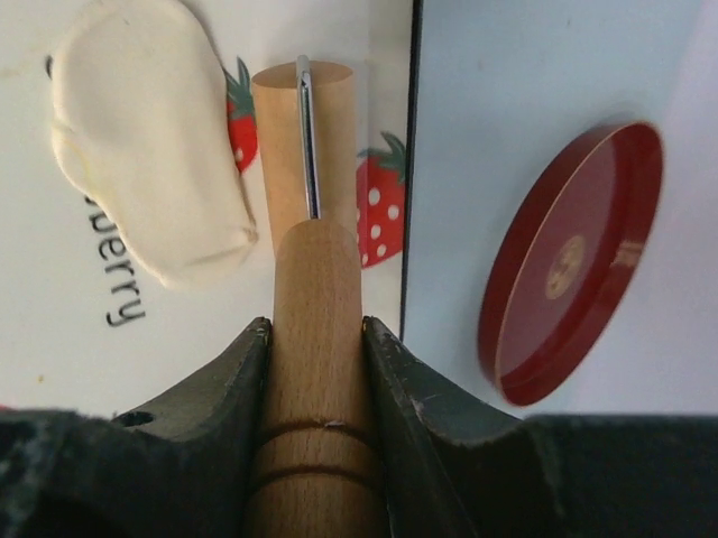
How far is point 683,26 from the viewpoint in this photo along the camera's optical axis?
0.49m

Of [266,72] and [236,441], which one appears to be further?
[266,72]

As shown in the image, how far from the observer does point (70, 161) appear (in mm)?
163

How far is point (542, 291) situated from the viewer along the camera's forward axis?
1.625 ft

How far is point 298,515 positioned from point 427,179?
9.95 inches

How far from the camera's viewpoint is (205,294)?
0.23 m

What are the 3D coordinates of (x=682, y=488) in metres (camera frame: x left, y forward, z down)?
(-0.021, 0.034, 0.015)

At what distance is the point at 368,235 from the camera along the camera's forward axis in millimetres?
283

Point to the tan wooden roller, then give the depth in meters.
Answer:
[281,144], 0.190 meters

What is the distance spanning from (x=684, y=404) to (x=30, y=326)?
27.10 inches

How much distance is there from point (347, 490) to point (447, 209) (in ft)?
0.87

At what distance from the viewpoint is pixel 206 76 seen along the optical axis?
0.19m

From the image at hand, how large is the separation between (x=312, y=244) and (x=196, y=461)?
0.354ft

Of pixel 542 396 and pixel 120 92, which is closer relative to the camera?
pixel 120 92

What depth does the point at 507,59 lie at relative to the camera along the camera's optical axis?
1.055 feet

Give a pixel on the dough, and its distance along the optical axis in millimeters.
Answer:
[147,146], 177 millimeters

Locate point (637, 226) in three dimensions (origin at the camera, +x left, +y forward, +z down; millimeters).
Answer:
(-316, 576, -48)

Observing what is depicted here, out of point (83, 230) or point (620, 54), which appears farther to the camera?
point (620, 54)

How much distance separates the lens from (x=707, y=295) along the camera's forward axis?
56.2cm
